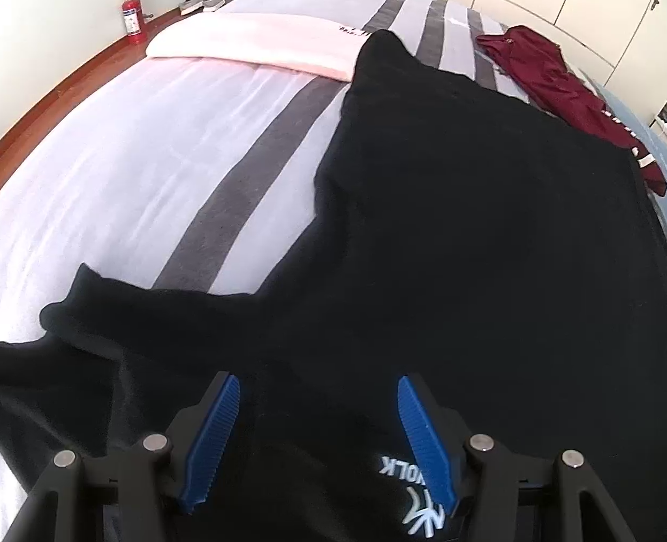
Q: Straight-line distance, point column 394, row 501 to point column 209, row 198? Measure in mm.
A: Approximately 242 mm.
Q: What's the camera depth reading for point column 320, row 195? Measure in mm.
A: 244 mm from the camera.
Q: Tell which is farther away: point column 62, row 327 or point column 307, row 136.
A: Point column 307, row 136, by depth.
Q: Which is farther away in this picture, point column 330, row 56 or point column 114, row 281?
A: I think point column 330, row 56.
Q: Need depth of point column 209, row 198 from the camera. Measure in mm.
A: That's 236 mm.
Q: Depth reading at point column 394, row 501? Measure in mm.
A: Estimated at 151 mm.
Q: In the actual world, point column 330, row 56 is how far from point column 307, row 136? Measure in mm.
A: They're about 141 mm apart.
